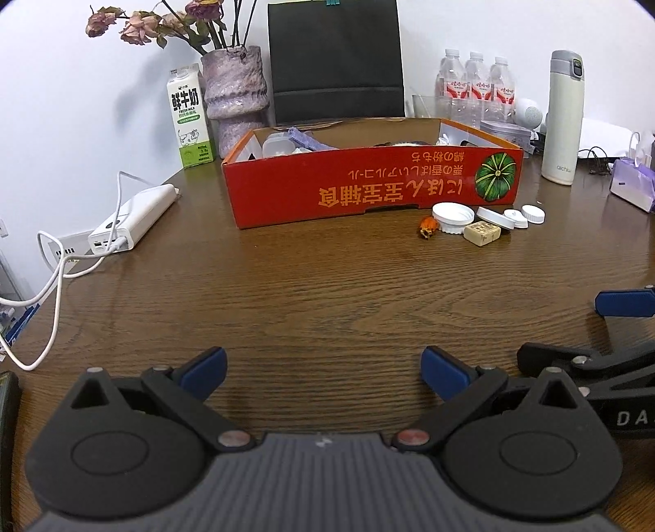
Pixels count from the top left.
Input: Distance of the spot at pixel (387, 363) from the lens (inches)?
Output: about 6.2 in
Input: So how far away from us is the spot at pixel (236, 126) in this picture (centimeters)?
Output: about 54.4 cm
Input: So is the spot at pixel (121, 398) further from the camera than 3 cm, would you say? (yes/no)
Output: yes
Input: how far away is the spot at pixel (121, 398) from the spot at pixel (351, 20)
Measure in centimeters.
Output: about 63.0 cm
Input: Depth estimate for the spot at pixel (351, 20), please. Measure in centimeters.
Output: about 42.3 cm
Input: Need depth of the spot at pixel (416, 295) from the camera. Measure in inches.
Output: about 7.8 in
